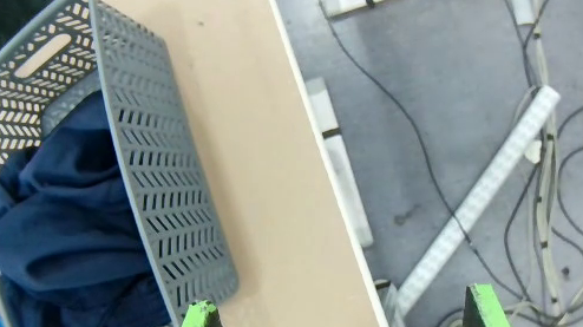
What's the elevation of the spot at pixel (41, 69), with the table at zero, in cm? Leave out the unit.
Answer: 6.5
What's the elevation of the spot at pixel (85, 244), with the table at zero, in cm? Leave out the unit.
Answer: 11.6
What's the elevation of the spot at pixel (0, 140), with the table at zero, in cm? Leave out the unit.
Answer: 7.3
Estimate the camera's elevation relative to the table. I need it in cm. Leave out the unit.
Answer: 36.4
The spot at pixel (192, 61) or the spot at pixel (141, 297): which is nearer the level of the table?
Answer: spot at pixel (192, 61)
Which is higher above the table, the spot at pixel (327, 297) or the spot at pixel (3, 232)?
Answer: spot at pixel (3, 232)
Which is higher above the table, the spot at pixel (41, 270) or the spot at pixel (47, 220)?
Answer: spot at pixel (41, 270)
